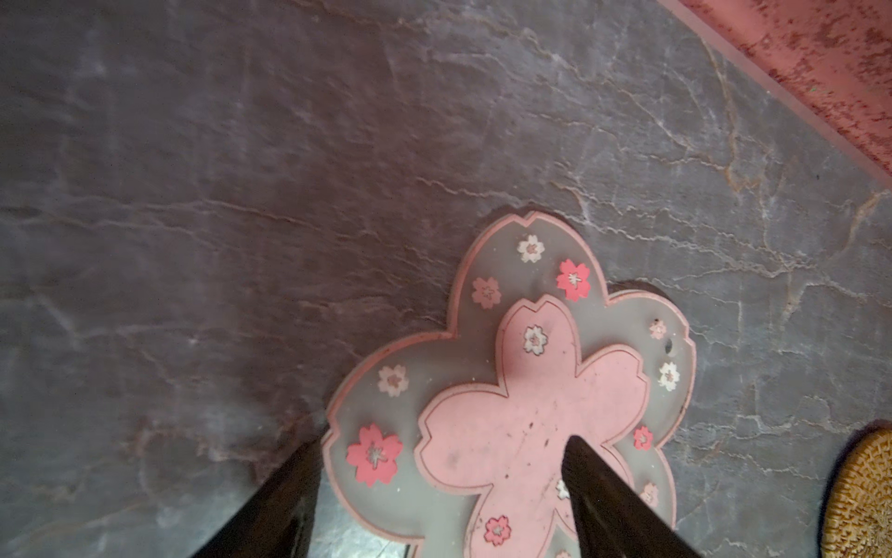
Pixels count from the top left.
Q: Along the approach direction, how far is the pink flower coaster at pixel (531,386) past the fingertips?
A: 2.7 centimetres
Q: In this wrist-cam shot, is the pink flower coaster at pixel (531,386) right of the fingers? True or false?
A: True
